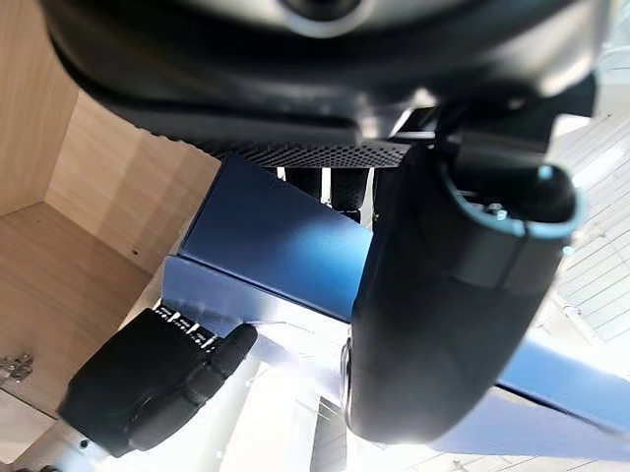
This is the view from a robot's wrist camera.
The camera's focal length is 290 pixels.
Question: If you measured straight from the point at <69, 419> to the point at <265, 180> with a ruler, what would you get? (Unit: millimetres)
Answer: About 153 mm.

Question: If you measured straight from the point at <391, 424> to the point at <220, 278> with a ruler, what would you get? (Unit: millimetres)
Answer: About 59 mm.

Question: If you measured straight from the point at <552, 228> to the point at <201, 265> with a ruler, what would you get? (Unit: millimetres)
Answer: About 79 mm.

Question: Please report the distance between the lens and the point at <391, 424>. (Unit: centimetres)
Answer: Its depth is about 6.8 cm.

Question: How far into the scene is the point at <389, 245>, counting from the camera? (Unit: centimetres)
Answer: It's about 5.2 cm away.

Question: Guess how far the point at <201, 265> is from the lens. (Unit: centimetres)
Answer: Its depth is about 8.2 cm.

